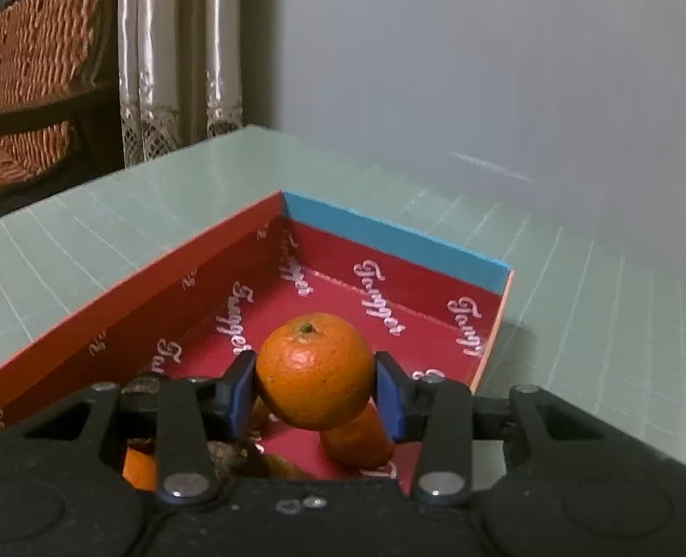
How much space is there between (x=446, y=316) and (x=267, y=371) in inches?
7.24

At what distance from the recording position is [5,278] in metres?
0.272

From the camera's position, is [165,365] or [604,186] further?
[604,186]

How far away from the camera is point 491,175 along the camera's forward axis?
495 millimetres

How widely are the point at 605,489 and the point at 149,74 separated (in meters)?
0.697

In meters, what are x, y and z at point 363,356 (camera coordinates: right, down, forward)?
(0.006, 0.022, 0.119)

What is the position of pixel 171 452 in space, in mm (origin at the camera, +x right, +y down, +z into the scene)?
(-28, 30, 64)

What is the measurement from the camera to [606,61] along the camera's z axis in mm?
353

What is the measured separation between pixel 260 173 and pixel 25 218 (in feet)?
0.867

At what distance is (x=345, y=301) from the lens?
11.53 inches

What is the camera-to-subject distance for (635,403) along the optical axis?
229 millimetres

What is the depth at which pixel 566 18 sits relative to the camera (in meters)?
0.357

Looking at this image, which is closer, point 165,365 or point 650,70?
point 165,365

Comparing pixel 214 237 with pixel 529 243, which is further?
pixel 529 243

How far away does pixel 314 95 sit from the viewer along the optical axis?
0.605 meters

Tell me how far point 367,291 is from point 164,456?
243mm

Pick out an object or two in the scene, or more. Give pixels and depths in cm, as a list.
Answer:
- orange (313,371): 11.2 cm
- red box (139,322): 21.5 cm

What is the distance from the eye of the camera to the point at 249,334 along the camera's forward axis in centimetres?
25.8
